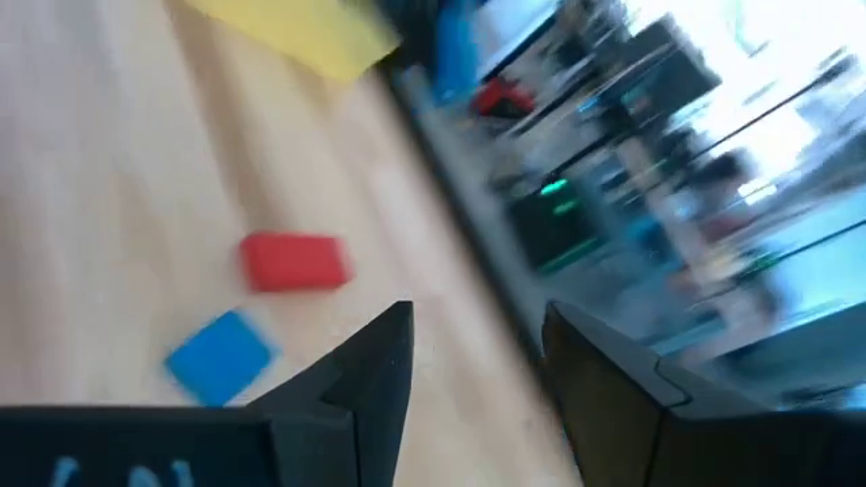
lateral correction for the small blue block seen at 223,356 = left
jaw tip to the red block seen at 292,261 distance (inches) = 6.3
the small blue block seen at 223,356 offset from fingertips along pointing direction (inches) = 2.7
Camera frame vertical offset sign from the gripper's centerline for the small blue block seen at 223,356 = down
